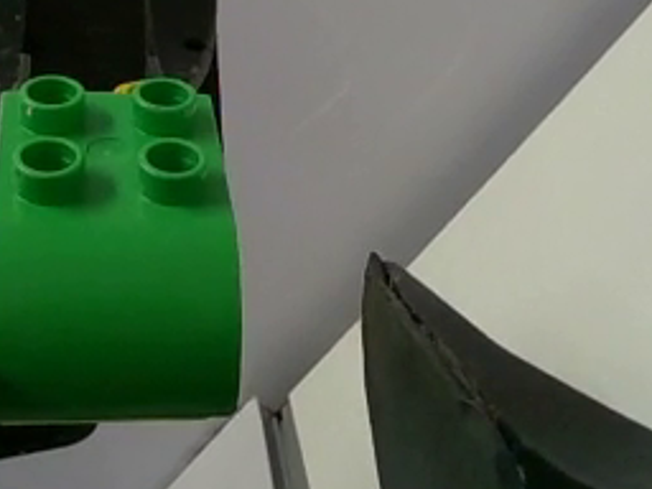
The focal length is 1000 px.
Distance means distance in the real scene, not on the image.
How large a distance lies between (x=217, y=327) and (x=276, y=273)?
76.3 cm

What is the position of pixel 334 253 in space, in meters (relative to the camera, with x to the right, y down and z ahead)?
(0.006, 0.007, 0.883)

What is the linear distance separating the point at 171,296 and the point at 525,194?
678 mm

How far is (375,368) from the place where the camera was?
145 mm

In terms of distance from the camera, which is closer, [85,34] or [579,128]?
[85,34]

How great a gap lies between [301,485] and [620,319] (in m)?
0.308

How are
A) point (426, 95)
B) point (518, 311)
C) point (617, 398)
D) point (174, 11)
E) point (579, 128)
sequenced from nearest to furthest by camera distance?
1. point (174, 11)
2. point (617, 398)
3. point (518, 311)
4. point (579, 128)
5. point (426, 95)

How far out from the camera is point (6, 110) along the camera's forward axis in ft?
0.454

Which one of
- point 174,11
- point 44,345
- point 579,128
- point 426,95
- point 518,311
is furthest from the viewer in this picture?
point 426,95

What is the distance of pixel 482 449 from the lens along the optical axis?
9.1 cm

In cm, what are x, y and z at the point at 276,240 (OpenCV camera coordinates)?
(-4.4, -0.4, 86.6)

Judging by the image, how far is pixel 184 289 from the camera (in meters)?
0.120

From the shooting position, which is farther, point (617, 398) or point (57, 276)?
point (617, 398)

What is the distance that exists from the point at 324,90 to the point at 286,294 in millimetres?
193

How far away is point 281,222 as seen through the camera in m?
0.858

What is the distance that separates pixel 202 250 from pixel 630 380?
523 mm

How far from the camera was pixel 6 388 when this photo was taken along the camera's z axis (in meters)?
0.118

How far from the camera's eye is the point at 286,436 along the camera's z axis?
0.879m

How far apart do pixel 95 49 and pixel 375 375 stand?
0.632 ft

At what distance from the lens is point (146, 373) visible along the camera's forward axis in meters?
0.120

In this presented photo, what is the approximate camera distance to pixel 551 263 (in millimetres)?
713

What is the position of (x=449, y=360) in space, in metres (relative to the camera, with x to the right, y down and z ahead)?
(0.013, 0.012, 0.108)

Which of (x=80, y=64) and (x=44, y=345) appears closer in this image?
(x=44, y=345)
